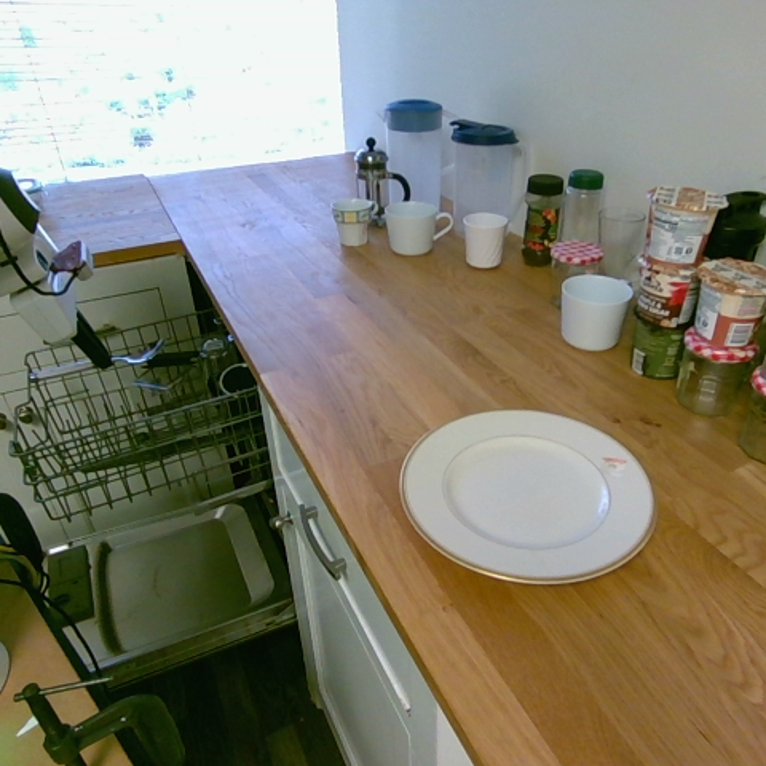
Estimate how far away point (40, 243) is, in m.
0.810
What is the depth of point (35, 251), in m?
0.793
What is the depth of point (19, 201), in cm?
70.3
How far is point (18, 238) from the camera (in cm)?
71.8
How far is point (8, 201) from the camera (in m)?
0.691
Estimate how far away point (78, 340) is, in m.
0.899
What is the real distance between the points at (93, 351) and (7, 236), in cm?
24.8
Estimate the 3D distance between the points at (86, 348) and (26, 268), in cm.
17.1
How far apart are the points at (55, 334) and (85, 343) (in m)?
0.106
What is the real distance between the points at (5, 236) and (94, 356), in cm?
25.8
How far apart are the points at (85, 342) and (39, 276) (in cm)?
15.1
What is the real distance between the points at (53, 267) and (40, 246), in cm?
4.2
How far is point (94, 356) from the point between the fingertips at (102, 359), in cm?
2.0
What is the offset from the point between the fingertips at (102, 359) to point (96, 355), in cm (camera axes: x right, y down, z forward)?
0.1, -0.6, -2.0
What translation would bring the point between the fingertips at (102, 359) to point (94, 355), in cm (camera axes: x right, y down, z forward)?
-0.1, -0.6, -2.1
